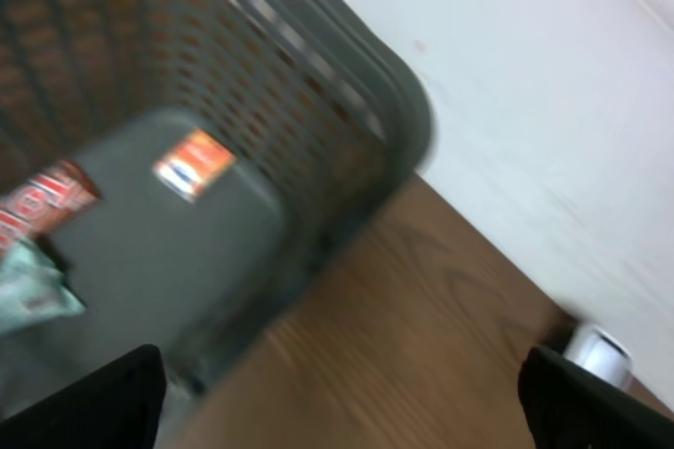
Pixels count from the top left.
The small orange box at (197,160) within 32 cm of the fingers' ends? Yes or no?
No.

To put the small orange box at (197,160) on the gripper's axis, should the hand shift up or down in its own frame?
You'd move down.

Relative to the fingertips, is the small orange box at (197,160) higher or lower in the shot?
The small orange box at (197,160) is higher in the shot.

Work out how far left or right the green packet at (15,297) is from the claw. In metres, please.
It's 0.283 m left.

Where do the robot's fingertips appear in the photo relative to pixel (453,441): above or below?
The robot's fingertips appear above pixel (453,441) in the photo.

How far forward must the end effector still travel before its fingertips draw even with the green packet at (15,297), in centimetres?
21.3 cm more.

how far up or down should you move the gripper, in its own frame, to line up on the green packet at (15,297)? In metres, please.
Move the gripper 0.137 m down.

